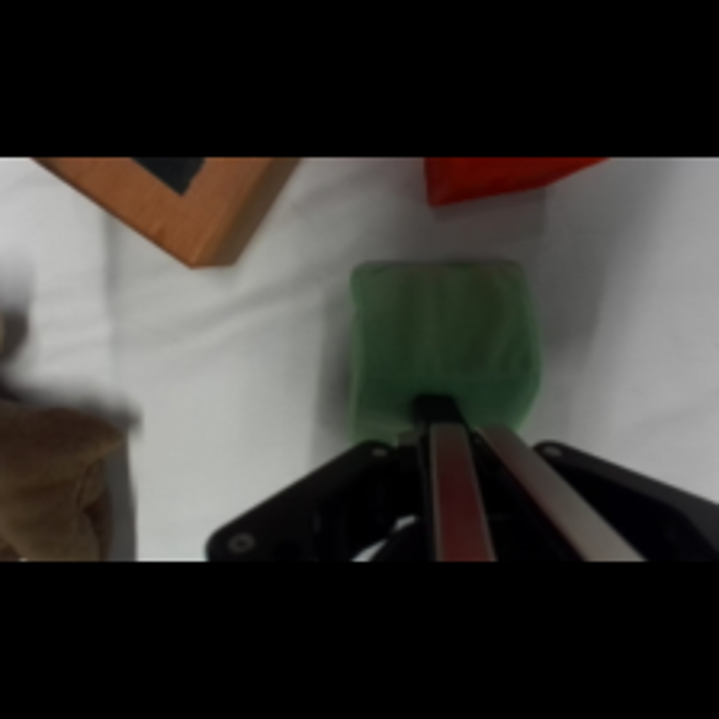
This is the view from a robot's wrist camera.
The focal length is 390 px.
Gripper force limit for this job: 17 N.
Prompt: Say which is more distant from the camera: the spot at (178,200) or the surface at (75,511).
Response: surface at (75,511)

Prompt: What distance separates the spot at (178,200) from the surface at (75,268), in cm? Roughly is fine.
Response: 9

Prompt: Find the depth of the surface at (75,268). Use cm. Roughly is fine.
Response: 20

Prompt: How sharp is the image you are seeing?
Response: The image is somewhat blurry and low in detail.

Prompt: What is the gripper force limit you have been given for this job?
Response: 17 N

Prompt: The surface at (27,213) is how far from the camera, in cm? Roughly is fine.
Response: 19

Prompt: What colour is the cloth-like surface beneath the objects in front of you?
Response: White or light grey

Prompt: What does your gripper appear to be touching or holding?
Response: A soft-looking block

